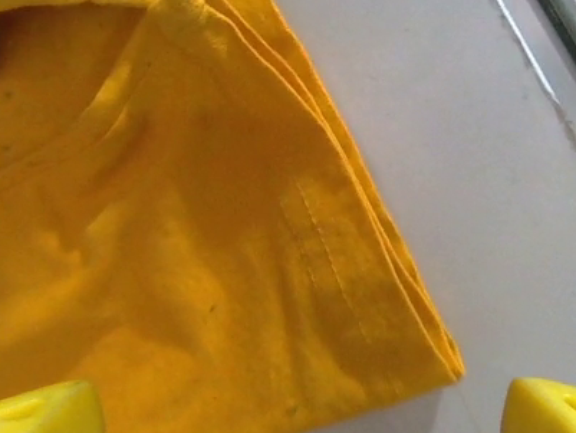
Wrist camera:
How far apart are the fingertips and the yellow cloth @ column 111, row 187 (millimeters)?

91 mm

